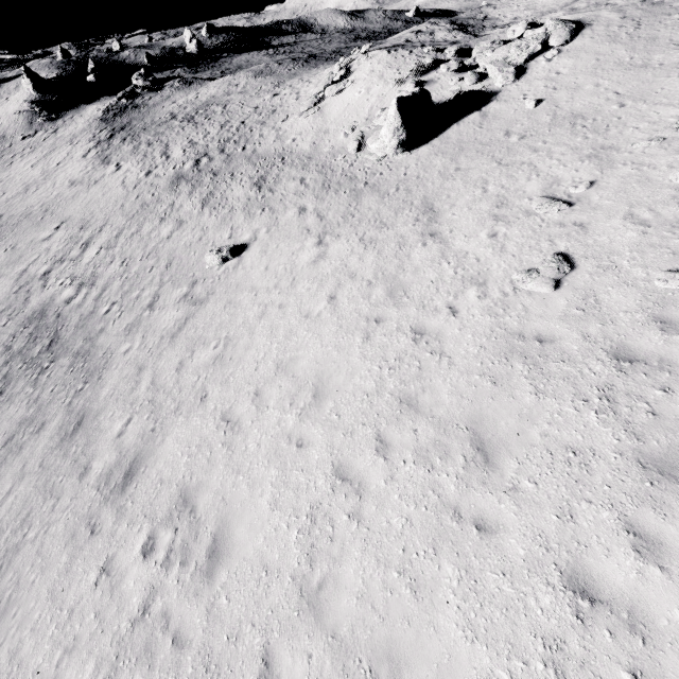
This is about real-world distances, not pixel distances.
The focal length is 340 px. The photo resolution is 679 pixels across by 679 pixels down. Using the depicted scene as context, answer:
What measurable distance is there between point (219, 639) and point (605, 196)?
13.9m

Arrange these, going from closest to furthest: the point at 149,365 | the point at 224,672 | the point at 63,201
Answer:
the point at 224,672, the point at 149,365, the point at 63,201

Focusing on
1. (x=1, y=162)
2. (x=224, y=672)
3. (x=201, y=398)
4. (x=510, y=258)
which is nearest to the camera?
(x=224, y=672)

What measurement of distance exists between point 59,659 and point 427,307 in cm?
1139

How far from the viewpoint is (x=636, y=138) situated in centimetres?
1077

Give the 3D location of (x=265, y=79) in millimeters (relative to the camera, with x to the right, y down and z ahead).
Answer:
(-8117, -28674, 37375)

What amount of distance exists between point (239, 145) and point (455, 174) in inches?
710

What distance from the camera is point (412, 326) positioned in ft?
30.5

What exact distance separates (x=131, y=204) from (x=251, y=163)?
9.39 metres

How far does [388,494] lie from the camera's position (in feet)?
21.5

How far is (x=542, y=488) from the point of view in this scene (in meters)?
5.62

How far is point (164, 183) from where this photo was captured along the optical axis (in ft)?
81.0

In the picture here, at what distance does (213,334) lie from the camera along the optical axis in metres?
12.8

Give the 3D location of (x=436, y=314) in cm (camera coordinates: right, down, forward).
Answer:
(264, -68, 923)

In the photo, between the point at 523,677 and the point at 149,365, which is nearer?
the point at 523,677

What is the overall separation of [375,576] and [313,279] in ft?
31.6

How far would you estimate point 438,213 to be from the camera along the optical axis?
1253 cm

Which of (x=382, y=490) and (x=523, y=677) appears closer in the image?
(x=523, y=677)

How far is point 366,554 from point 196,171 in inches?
1042

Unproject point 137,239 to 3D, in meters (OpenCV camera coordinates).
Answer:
(-12.33, -6.12, 20.72)

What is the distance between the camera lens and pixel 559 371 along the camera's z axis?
682 cm

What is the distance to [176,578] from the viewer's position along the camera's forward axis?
7.15 m
